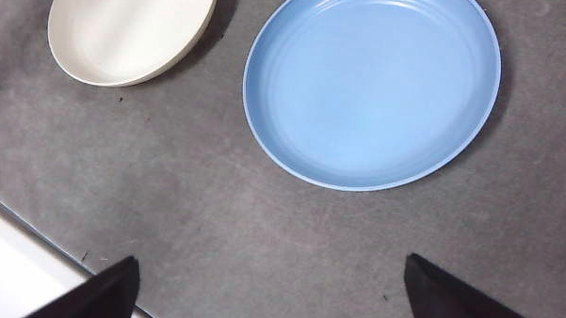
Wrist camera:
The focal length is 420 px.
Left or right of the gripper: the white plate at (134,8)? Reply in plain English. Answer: In the photo, the white plate at (134,8) is found to the left of the gripper.
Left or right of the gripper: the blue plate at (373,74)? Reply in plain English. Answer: In the photo, the blue plate at (373,74) is found to the right of the gripper.
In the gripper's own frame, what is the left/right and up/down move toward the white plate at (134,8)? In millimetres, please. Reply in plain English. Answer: Aligning the claw with the white plate at (134,8) in the gripper frame takes 148 mm to the left and 65 mm up.
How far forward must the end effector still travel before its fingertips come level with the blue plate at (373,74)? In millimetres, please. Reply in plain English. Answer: Depth-wise, along the approach, the blue plate at (373,74) lies in front of the fingers by 256 mm.
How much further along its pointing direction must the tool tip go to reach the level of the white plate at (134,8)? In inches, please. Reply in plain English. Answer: The fingertips would come level with the white plate at (134,8) after a forward move of 15.1 in.
